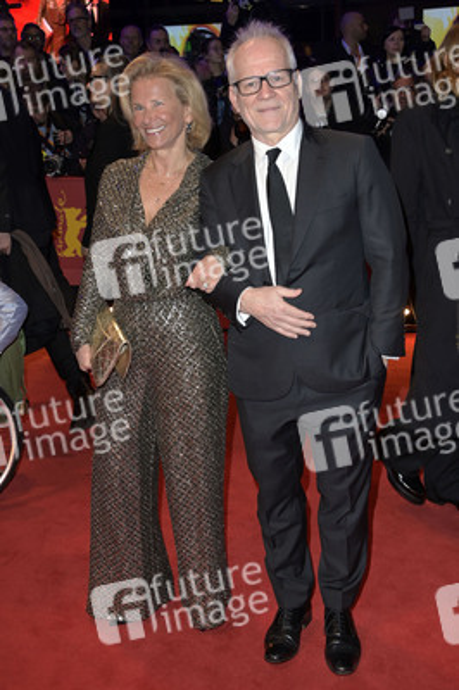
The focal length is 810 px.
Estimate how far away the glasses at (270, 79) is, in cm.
193.9
